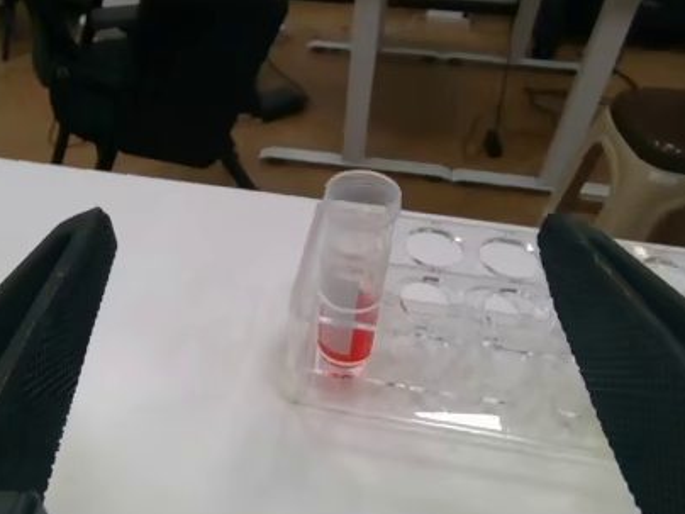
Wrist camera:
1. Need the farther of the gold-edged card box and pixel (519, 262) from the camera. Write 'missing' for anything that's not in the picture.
missing
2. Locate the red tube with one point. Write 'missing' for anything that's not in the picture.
(351, 275)
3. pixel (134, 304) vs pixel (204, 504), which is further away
It's pixel (134, 304).
